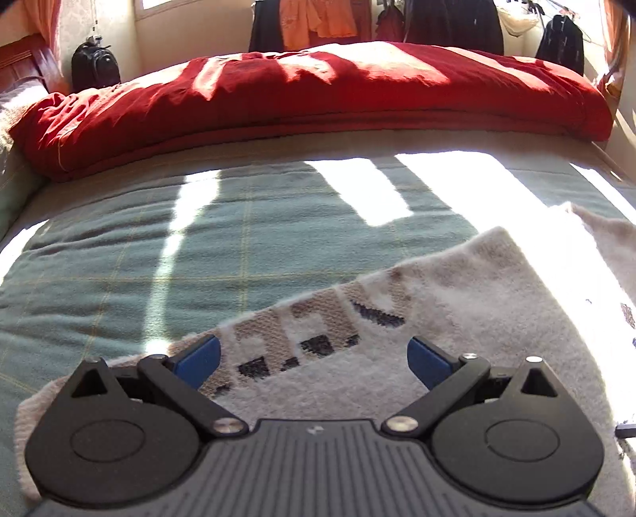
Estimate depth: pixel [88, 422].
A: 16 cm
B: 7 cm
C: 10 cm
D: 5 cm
D
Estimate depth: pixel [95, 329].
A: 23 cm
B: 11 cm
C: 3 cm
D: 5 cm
A
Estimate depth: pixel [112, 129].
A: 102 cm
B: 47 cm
B
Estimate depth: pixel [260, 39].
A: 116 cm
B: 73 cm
A
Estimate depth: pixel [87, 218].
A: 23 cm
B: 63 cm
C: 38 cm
C
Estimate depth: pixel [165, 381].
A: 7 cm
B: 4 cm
A
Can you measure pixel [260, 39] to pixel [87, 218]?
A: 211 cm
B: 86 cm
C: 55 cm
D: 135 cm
D
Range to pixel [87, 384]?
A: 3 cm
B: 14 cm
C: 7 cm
C
